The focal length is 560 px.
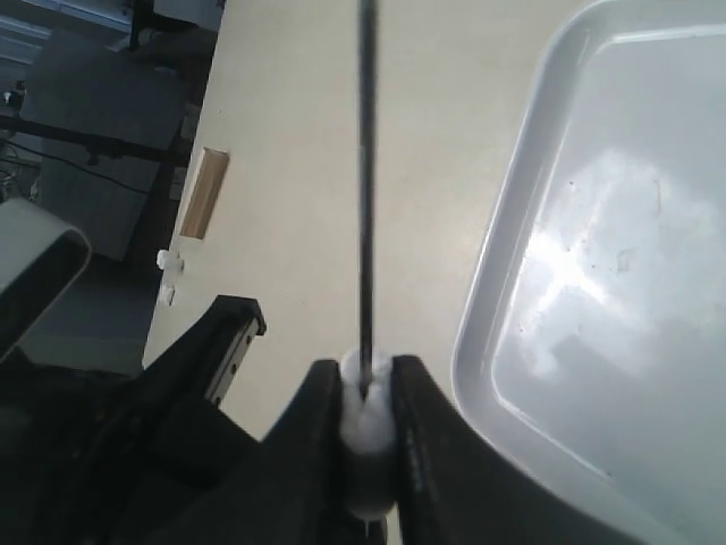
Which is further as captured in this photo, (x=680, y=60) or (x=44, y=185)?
(x=44, y=185)

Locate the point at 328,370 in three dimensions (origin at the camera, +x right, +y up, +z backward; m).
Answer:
(-0.006, -0.023, -0.108)

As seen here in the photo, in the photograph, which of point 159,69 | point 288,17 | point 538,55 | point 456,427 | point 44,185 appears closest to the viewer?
point 456,427

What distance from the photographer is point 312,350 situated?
0.406m

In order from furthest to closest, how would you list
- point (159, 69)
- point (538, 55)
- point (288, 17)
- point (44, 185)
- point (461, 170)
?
1. point (159, 69)
2. point (44, 185)
3. point (288, 17)
4. point (461, 170)
5. point (538, 55)

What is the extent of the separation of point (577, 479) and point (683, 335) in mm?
66

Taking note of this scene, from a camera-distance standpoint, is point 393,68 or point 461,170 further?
point 393,68

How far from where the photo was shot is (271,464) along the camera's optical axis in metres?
0.078

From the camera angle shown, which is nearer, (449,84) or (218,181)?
(449,84)

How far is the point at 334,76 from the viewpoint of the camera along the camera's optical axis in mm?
452

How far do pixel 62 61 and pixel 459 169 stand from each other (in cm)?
179.4

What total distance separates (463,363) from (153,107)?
5.689 ft

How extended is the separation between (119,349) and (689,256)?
5.503 ft

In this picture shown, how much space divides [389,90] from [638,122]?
0.191 metres

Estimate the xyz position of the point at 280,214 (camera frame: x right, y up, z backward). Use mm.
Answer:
(-72, 32, -500)

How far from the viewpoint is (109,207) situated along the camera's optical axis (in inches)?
66.97

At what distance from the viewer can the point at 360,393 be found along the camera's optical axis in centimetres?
10.3

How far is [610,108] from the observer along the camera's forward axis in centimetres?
22.4

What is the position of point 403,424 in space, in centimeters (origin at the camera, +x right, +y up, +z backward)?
(0.7, -2.9, -9.3)

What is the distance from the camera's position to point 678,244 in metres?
0.192

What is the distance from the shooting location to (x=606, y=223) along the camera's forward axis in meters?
0.217

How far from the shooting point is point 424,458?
0.256ft

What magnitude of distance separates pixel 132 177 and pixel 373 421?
5.643 feet
